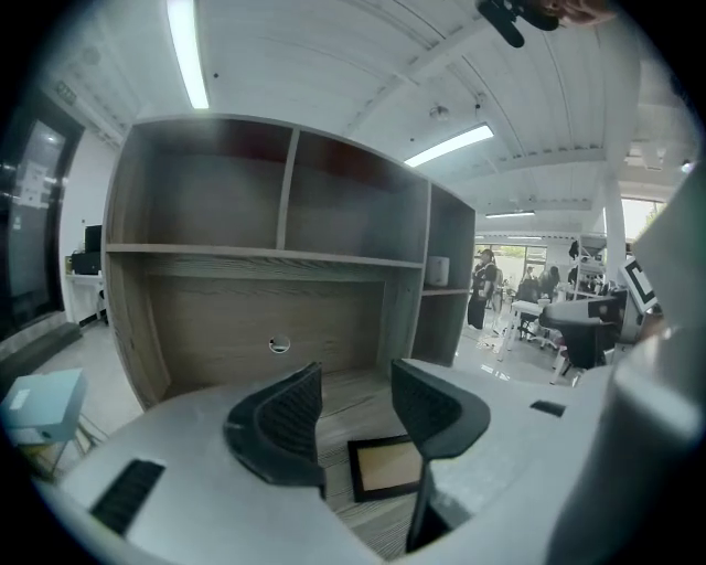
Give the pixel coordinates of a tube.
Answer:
(186, 53)

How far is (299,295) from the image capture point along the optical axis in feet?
1.260

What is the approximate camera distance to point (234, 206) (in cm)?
28.8

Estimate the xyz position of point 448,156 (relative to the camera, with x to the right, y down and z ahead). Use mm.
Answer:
(1538, -2045, 2142)

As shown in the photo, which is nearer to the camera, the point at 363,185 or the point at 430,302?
the point at 363,185

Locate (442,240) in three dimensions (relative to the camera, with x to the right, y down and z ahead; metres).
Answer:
(0.327, -0.151, 0.567)

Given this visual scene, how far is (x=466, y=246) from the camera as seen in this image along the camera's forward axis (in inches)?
19.49

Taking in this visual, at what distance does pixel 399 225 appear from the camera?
43.6 centimetres

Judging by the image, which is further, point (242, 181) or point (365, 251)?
point (365, 251)

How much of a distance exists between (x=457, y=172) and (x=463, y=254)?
10.546 ft

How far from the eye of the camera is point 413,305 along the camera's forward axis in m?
0.394

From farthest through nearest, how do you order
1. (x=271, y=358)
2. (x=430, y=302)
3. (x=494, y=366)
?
(x=494, y=366)
(x=430, y=302)
(x=271, y=358)

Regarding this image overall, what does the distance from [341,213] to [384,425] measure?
49.7 cm

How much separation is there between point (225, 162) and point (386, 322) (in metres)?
0.576

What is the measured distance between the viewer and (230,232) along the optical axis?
29.3cm

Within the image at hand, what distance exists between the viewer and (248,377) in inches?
13.77

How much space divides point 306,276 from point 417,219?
0.982 feet

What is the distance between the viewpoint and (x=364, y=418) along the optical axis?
301mm
